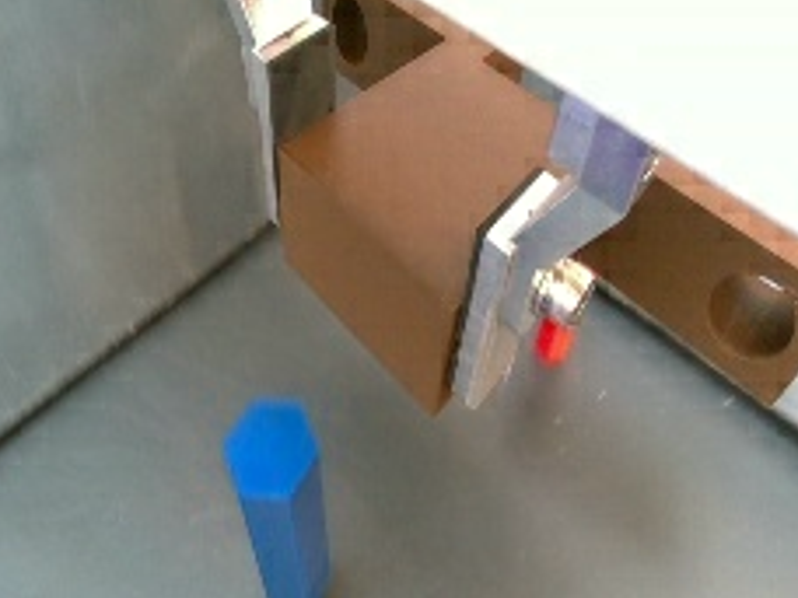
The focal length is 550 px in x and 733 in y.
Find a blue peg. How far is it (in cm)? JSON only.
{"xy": [285, 536], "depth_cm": 13.4}
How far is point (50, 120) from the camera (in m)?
0.251
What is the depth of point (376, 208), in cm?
14.1
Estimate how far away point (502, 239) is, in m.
0.108
